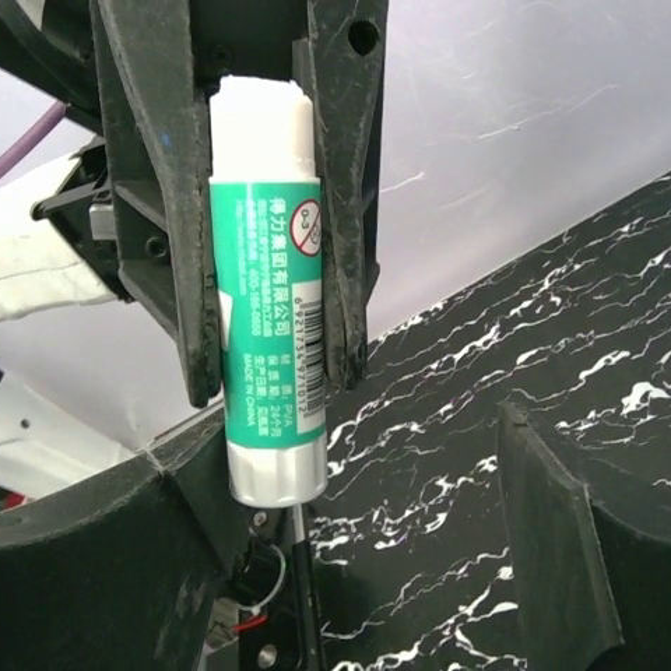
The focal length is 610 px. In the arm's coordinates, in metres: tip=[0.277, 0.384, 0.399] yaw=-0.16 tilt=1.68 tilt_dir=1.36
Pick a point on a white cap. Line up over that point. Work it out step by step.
White cap: at (262, 108)
Where the gripper would land: (373, 413)
Offset right in the image ~ 0.021 m, after correcting for the viewing angle (in raw pixels, the point is left of the landing spot)
Offset up in the image ~ -0.001 m
Image right, in the arm's axes = (cos(yaw), sin(yaw)) = (cos(-0.16), sin(-0.16)) = (0.987, -0.159)
Image up, in the arm's axes = (-sin(yaw), cos(yaw)) = (0.159, 0.987)
Move = offset right * image right + offset up * image up = 0.021 * (0.987, -0.159) + (-0.001) * (0.159, 0.987) = (0.021, -0.004) m
Goal = tip + move = (0.277, 0.384) + (0.021, -0.004) = (0.298, 0.380) m
Distance to move = sqrt(0.021**2 + (-0.004)**2) = 0.021 m
Already lined up (within 0.02 m)? 0.021 >= 0.02, so no
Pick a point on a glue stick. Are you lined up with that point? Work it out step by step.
Glue stick: at (266, 185)
Where the gripper would land: (373, 413)
Offset right in the image ~ 0.018 m, after correcting for the viewing angle (in raw pixels, the point is left of the landing spot)
Offset up in the image ~ -0.008 m, after correcting for the viewing angle (in raw pixels, the point is above the landing spot)
Image right, in the arm's axes = (cos(yaw), sin(yaw)) = (cos(-0.16), sin(-0.16)) = (0.987, -0.159)
Image up, in the arm's axes = (-sin(yaw), cos(yaw)) = (0.159, 0.987)
Move = offset right * image right + offset up * image up = 0.018 * (0.987, -0.159) + (-0.008) * (0.159, 0.987) = (0.016, -0.011) m
Goal = tip + move = (0.277, 0.384) + (0.016, -0.011) = (0.293, 0.373) m
Distance to move = sqrt(0.016**2 + (-0.011)**2) = 0.019 m
Lined up (within 0.02 m)? 0.019 < 0.02, so yes
